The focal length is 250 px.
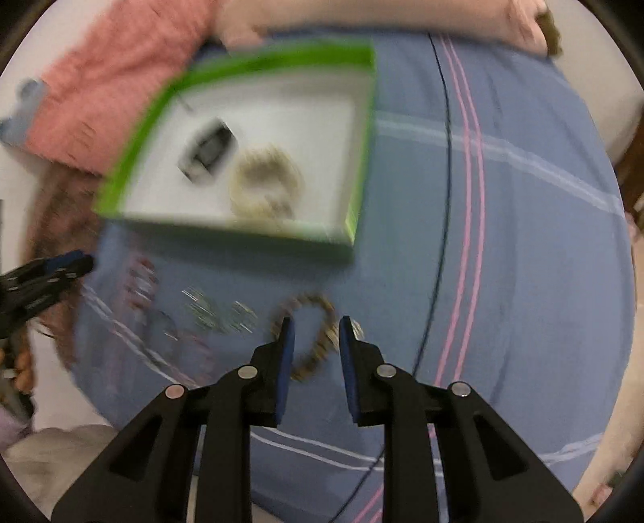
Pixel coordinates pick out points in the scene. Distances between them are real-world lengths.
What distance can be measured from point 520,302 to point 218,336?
26.9 cm

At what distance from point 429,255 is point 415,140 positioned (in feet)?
0.39

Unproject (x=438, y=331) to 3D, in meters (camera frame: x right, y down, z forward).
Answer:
(0.094, 0.053, 0.171)

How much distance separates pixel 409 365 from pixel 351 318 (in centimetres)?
6.0

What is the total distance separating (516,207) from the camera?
176mm

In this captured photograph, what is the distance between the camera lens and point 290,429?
0.17 meters

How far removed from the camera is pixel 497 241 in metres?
0.17

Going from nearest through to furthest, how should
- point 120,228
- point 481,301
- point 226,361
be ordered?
1. point 481,301
2. point 226,361
3. point 120,228

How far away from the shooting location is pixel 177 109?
0.27 m

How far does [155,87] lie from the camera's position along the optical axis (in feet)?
0.93

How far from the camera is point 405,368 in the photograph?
0.17m

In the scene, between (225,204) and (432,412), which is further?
(225,204)

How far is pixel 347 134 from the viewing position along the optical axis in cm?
22.3

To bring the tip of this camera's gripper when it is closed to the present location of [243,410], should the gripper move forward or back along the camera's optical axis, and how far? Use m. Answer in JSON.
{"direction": "back", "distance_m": 0.068}

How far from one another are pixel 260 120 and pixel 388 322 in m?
0.26

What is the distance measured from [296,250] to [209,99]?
0.884 feet

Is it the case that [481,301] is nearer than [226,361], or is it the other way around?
[481,301]

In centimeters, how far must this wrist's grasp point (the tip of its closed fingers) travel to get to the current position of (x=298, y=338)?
6.8

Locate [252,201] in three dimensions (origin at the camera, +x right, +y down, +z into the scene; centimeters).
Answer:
(-6.3, -5.8, 22.6)

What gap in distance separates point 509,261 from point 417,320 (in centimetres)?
10.1

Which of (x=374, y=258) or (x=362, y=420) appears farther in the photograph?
(x=374, y=258)

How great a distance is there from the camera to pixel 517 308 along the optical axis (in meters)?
0.16

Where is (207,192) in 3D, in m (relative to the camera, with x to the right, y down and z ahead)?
(-0.118, -0.075, 0.240)

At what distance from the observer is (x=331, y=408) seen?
0.17 m

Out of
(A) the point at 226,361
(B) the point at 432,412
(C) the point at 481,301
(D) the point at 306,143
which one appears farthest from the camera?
(D) the point at 306,143

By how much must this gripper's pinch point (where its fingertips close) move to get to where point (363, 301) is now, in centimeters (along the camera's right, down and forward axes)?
(3.4, -0.7, 5.9)

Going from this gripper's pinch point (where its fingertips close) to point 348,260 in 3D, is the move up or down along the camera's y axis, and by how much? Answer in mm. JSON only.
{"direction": "up", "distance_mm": 38}
